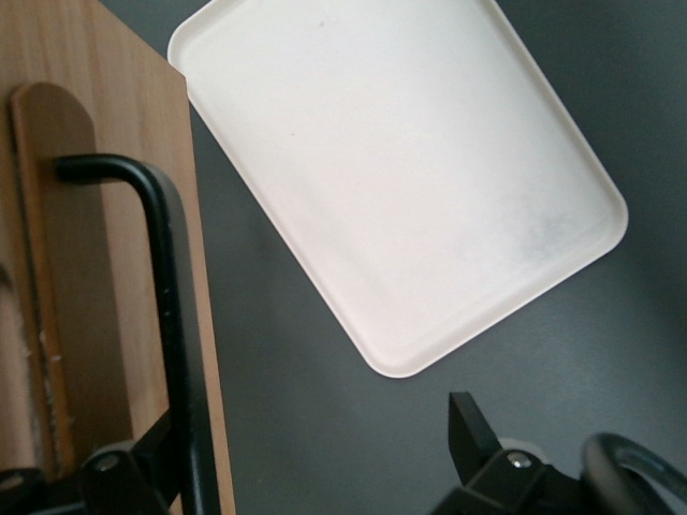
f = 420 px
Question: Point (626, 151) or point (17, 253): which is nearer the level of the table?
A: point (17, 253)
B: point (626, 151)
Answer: B

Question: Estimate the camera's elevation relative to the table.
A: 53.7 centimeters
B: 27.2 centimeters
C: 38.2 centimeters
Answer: C

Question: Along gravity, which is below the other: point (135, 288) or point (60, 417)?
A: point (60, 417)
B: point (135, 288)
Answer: B

